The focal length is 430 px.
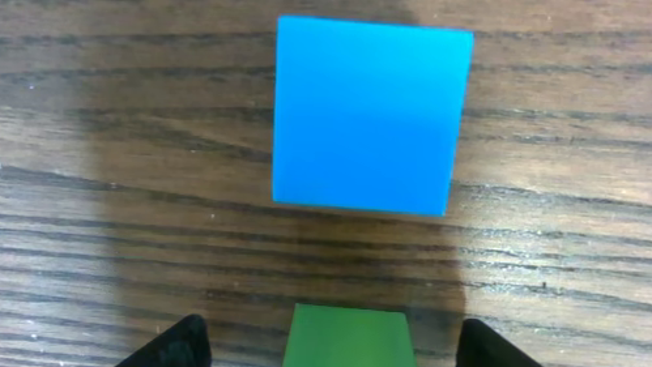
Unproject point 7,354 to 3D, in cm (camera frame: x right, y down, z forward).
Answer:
(-7.9, 4.3, 10.4)

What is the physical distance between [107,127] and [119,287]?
0.122ft

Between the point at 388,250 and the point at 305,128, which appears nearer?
the point at 305,128

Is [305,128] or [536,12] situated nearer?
[305,128]

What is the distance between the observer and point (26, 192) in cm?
9.4

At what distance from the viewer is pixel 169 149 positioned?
0.090 meters

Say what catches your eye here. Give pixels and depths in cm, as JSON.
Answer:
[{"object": "blue cube", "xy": [370, 112], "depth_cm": 5.9}]

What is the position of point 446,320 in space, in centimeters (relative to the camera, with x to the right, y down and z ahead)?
(2.8, 3.2, 9.8)

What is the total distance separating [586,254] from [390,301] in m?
0.044

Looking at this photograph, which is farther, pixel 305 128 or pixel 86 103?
pixel 86 103

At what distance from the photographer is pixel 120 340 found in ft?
0.335

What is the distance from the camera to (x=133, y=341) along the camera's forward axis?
10.2 centimetres

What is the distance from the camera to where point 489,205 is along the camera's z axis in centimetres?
9.1

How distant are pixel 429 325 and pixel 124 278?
72 mm

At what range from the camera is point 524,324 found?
0.097 metres

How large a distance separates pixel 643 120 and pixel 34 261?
0.135 meters

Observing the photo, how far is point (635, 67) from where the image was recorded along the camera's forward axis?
0.273 ft

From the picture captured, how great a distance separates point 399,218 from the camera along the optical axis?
92 millimetres
